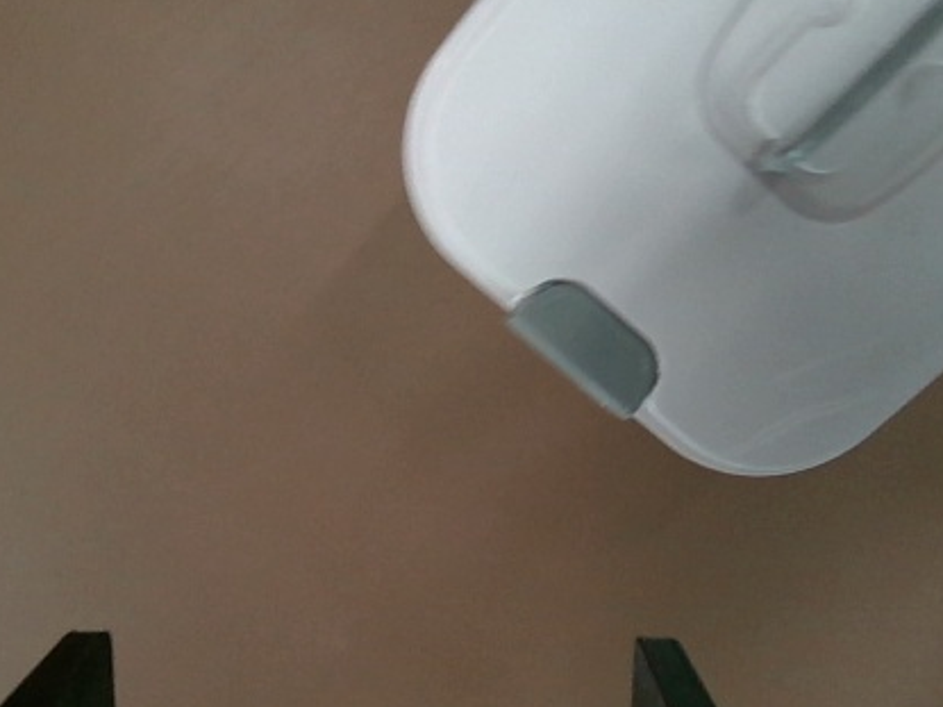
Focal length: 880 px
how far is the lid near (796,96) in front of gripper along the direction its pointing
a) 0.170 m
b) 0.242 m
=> a)
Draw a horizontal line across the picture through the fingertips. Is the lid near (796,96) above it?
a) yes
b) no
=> a)
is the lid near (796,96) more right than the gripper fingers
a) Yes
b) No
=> a)
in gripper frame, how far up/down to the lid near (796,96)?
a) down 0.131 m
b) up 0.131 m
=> b)
